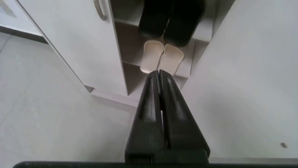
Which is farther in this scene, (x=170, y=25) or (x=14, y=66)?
(x=14, y=66)

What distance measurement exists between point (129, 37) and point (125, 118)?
51.6 centimetres

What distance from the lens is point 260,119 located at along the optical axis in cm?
31.5

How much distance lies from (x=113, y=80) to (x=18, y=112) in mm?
754

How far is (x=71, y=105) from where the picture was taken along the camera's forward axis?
101.4cm

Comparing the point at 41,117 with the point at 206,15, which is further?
the point at 41,117

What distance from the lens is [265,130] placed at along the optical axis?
0.311 metres

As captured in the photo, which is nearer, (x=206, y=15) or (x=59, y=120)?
(x=206, y=15)

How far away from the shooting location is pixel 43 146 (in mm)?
916

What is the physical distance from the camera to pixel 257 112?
31.9cm

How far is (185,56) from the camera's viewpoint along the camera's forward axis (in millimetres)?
715

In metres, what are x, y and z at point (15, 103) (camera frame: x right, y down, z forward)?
(-0.895, 0.146, 1.015)

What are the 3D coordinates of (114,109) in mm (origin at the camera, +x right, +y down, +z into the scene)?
(-225, 183, 1012)

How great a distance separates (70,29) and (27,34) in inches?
38.23

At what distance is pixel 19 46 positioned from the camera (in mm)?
1216

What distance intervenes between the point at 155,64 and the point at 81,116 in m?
0.631

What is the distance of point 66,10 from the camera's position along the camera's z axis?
42.8cm
